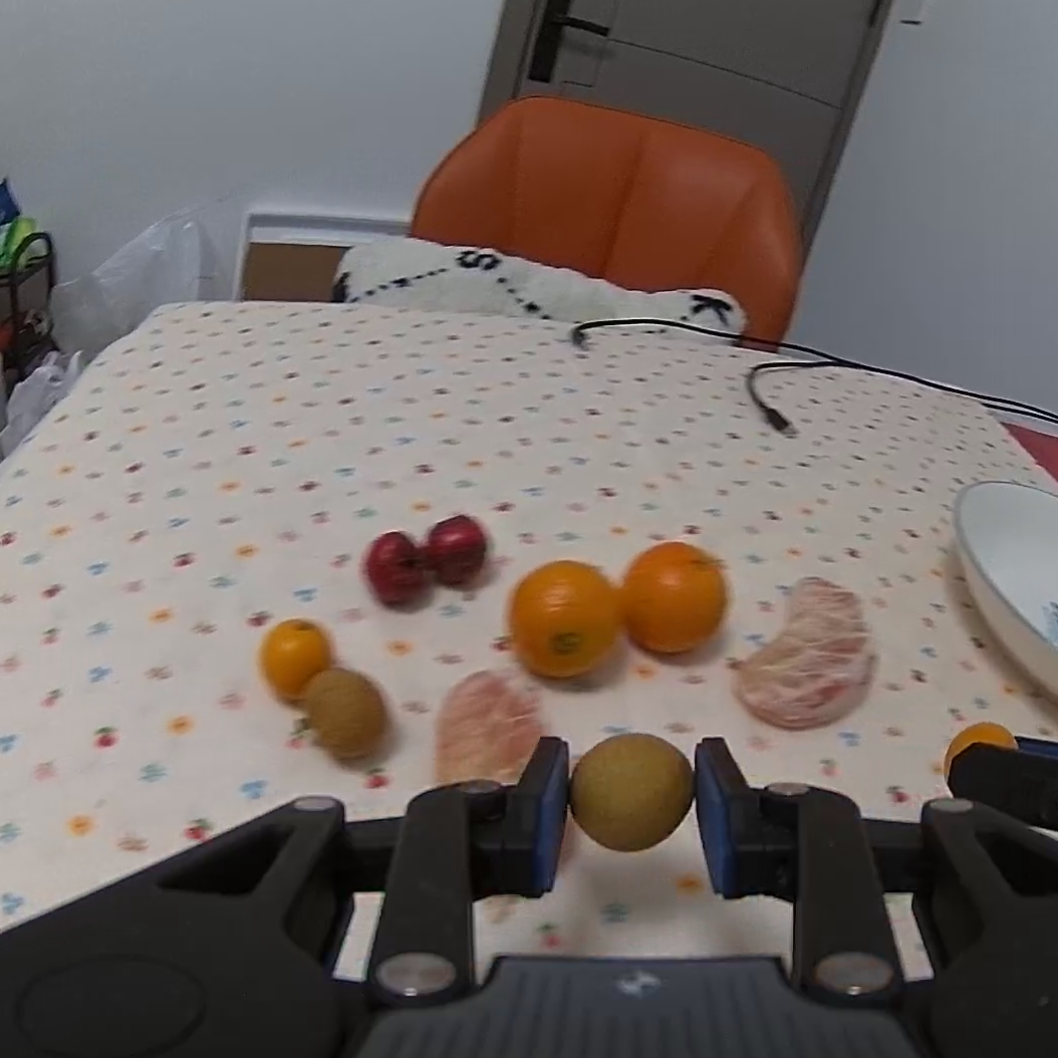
Operator: If the gripper always grabs whichever remaining object is closest to the camera, would it grab the peeled pomelo segment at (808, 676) earlier than the yellow-brown round fruit at (630, 784)?
Robot: no
Operator: If this photo were printed and then turned round through a half circle, which side would the peeled pomelo segment be on, left or right?
Robot: left
Operator: If a scanner bar swept this photo starting at its right side, which would it pass over later, the yellow-brown round fruit at (630, 784) or the peeled pomelo segment?
Robot: the yellow-brown round fruit
Operator: With focus locked on the yellow-brown round fruit at (630, 784), does the peeled pomelo segment sit behind the focus or in front of the focus?
Robot: behind the focus
